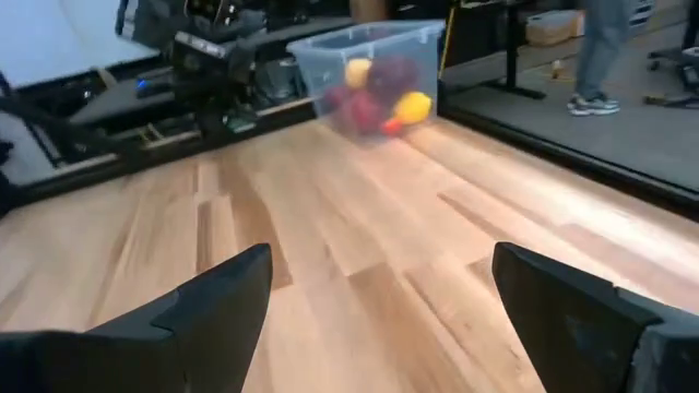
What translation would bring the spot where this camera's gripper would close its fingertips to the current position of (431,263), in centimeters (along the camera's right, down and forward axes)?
(5.5, 3.9, 19.8)

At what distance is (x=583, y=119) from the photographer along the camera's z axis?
8.141 feet

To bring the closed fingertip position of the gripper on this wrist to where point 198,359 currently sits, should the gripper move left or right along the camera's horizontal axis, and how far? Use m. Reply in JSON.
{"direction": "left", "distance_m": 0.040}

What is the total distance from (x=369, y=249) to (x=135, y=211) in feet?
1.227

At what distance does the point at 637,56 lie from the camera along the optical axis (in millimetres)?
3295

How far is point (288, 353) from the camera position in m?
0.255

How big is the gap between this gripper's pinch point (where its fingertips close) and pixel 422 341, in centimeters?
16.1

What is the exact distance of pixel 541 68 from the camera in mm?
3616

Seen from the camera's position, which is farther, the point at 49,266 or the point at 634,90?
the point at 634,90

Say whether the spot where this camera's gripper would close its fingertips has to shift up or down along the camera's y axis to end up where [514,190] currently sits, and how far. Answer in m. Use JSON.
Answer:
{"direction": "up", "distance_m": 0.025}

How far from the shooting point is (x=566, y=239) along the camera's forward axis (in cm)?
30.1

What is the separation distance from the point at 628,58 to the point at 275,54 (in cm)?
376.4

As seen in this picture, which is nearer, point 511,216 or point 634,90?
point 511,216

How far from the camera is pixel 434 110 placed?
0.579m

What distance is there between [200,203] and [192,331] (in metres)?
0.468

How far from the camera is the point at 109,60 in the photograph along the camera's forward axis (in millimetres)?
2616

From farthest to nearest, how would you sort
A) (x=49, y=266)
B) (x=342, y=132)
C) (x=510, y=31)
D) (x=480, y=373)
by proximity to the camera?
(x=510, y=31)
(x=342, y=132)
(x=49, y=266)
(x=480, y=373)

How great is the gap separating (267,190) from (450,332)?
32.5 cm

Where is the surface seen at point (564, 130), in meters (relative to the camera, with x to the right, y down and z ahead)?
(1.418, -0.455, 2.406)

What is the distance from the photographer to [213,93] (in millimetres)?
644

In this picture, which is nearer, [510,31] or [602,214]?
[602,214]

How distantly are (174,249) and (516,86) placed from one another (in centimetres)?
345.7

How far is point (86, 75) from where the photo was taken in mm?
2606

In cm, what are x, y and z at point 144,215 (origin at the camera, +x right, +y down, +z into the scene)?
(-29.7, 2.6, 49.3)

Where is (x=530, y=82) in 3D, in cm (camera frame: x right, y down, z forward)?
(166.1, -109.6, 337.1)

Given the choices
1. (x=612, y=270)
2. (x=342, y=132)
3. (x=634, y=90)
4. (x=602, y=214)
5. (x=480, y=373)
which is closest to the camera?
(x=480, y=373)

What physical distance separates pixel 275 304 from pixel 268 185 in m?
0.236
